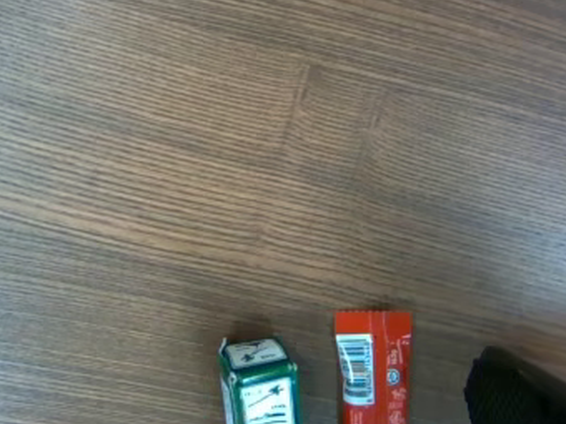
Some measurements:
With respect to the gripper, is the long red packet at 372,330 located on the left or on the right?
For alignment with the long red packet at 372,330, the direction of travel is right.
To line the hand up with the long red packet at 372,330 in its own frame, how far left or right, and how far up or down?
Aligning the claw with the long red packet at 372,330 in gripper coordinates takes 0.077 m to the right and 0.095 m down.
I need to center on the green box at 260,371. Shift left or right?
In the photo, the green box at 260,371 is found to the right of the gripper.
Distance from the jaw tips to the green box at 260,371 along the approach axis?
The approach-axis offset between the TCP and the green box at 260,371 is 0.096 m.
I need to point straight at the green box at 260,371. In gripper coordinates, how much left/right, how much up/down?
To center the green box at 260,371 on the tool axis, the gripper moves 0.024 m to the right and 0.094 m down.
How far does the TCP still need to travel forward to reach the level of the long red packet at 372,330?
Moving straight along its axis, the tool tip reaches the level of the long red packet at 372,330 after 0.123 m.
